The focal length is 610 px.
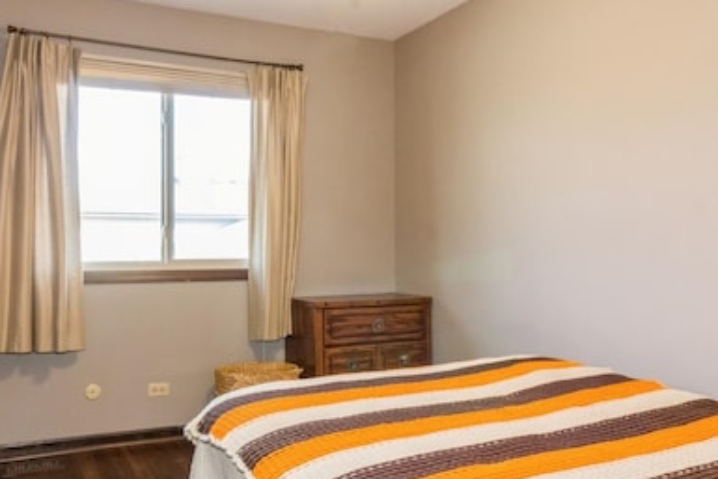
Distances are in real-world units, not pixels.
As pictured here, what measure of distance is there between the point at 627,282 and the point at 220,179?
2.35 metres

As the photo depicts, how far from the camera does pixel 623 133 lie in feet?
9.31

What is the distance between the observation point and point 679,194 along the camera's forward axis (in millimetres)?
2606

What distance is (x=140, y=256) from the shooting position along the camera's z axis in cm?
356

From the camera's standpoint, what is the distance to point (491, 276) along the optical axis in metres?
3.52

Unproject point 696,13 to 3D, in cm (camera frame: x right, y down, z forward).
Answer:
(128, -86, 257)

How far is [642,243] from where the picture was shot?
9.00 ft

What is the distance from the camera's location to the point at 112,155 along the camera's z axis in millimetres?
3480

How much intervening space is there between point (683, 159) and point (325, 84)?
2232 millimetres

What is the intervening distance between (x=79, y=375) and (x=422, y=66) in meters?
2.84

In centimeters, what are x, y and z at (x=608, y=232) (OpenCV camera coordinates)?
(110, -3, 288)

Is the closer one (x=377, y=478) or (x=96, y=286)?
(x=377, y=478)

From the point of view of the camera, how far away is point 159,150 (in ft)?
11.9

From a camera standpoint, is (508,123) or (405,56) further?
(405,56)

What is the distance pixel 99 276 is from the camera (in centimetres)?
333

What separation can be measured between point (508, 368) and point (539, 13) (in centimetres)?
190

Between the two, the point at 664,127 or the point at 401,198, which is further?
the point at 401,198

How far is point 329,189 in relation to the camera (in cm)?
411

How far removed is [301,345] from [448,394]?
6.41 ft

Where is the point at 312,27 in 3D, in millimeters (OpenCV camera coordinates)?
(-313, -1358, 4007)

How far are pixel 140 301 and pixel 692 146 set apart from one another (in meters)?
2.81

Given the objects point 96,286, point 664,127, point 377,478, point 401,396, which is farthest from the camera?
point 96,286

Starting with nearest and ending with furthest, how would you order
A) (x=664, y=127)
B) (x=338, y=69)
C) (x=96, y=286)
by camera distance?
(x=664, y=127) < (x=96, y=286) < (x=338, y=69)
